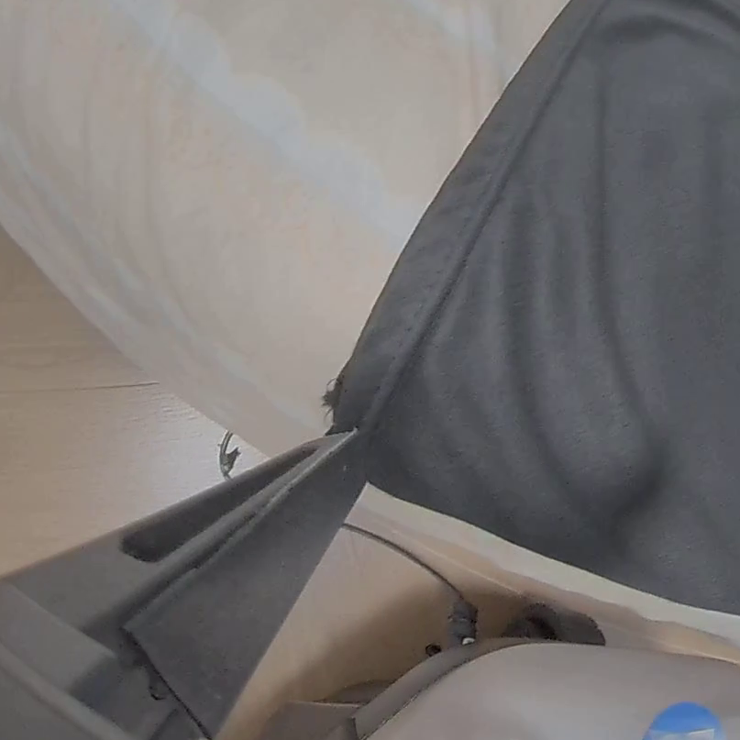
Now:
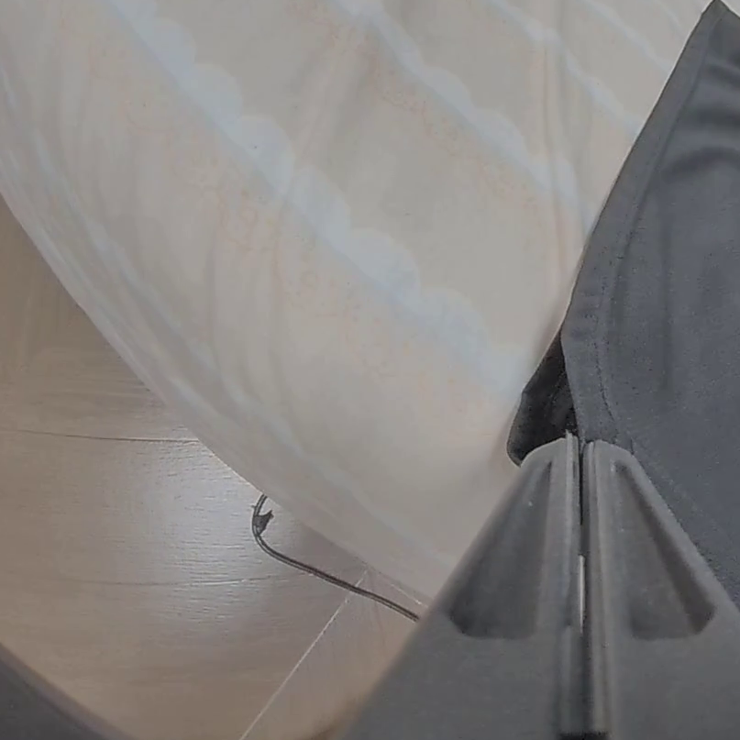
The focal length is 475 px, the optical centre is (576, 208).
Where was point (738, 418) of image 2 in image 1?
[687, 288]
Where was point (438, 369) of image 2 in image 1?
[324, 220]
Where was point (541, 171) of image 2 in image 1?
[454, 21]
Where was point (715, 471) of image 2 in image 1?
[661, 345]
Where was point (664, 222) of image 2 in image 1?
[597, 78]
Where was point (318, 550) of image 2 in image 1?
hidden
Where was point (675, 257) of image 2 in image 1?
[610, 113]
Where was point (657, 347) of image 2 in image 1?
[588, 203]
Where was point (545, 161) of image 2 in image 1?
[459, 13]
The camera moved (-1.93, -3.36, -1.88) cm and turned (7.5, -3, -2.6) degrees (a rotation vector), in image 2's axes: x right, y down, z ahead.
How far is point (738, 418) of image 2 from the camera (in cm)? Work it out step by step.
Match in image 1: (687, 288)
Lens distortion: too large to triangulate
Depth ≈ 18.1 cm
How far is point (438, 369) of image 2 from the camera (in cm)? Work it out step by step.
Match in image 1: (324, 220)
Lens distortion: too large to triangulate
Depth ≈ 14.0 cm
